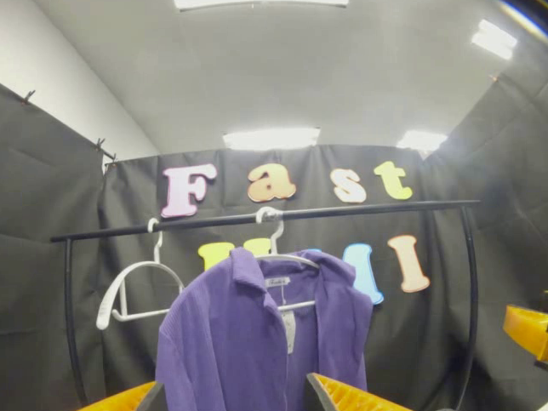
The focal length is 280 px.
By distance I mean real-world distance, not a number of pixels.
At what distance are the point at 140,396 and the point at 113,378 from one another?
1.147m

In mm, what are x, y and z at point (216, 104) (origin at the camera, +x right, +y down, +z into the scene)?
(-578, -1290, 2783)

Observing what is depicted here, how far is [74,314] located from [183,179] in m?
0.944

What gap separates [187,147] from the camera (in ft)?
11.324

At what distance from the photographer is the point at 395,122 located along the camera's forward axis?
2.799 metres

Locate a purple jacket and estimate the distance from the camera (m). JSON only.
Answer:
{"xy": [243, 376], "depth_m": 0.332}

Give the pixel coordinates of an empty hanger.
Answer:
(133,291)

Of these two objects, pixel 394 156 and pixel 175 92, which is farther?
pixel 175 92

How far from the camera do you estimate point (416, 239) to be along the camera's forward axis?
3.983 feet

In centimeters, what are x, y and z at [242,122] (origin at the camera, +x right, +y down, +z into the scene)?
(-34.3, -114.3, 311.7)

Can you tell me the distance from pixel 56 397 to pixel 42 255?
68.1 cm

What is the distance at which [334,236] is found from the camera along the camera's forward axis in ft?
4.143

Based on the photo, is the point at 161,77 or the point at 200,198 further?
the point at 161,77

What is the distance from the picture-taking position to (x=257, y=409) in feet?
1.030

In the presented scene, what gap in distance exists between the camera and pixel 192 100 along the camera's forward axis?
265.8 cm

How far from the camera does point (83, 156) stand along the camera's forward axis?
1.237m

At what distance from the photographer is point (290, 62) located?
219.8 centimetres

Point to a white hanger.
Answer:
(276, 236)

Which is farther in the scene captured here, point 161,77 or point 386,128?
point 386,128

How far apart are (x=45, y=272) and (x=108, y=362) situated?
527mm
